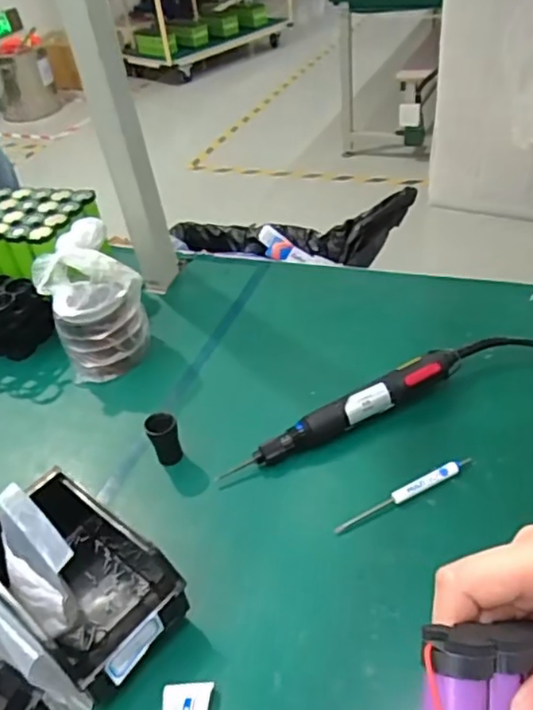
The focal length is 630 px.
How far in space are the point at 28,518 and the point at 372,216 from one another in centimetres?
88.6

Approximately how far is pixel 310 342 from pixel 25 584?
1.398 feet

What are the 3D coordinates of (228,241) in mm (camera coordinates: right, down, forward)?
(-86, -257, 1421)

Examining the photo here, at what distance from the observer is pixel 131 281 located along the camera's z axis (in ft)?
2.572

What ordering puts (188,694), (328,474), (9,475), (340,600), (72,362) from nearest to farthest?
(188,694)
(340,600)
(328,474)
(9,475)
(72,362)

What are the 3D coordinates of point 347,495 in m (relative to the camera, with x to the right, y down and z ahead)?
(0.078, 0.134, 0.608)

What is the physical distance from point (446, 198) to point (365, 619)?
2.360 metres

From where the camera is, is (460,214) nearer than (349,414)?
No

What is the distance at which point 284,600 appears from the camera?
1.786ft

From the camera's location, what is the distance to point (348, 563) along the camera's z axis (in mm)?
558

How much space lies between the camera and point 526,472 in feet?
2.000

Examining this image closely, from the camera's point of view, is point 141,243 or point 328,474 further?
point 141,243

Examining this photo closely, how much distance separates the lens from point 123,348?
79.5 cm

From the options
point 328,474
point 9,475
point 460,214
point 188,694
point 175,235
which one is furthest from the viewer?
point 460,214

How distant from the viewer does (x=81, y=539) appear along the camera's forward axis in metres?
0.610

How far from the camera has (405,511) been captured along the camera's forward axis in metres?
0.590

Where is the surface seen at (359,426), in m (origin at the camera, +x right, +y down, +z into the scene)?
(0.098, 0.075, 0.671)

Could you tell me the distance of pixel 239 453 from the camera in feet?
2.206

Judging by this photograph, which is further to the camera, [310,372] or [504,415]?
[310,372]

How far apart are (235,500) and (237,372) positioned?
20.8 cm

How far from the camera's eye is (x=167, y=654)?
0.517 m

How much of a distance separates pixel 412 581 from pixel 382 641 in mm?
57

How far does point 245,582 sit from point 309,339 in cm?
33.3
